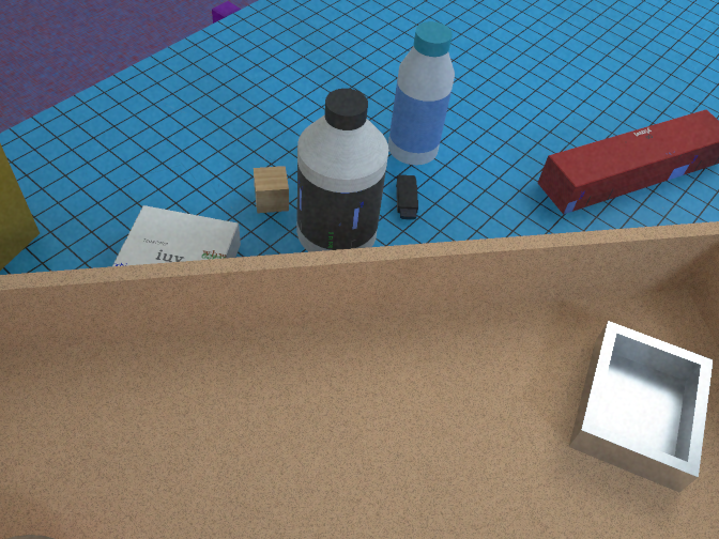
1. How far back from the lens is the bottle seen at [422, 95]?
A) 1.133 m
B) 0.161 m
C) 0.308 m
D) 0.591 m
D)
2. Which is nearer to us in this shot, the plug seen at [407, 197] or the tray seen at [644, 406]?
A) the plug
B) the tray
B)
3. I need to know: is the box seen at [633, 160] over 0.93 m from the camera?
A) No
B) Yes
A)
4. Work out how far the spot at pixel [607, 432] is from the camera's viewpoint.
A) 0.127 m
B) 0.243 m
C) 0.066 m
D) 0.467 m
D)
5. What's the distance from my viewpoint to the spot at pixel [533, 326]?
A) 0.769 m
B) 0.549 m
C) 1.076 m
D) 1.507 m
B)
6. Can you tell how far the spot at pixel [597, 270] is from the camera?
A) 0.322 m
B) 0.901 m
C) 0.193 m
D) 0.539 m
D)
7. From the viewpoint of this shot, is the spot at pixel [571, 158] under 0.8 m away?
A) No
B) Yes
B)
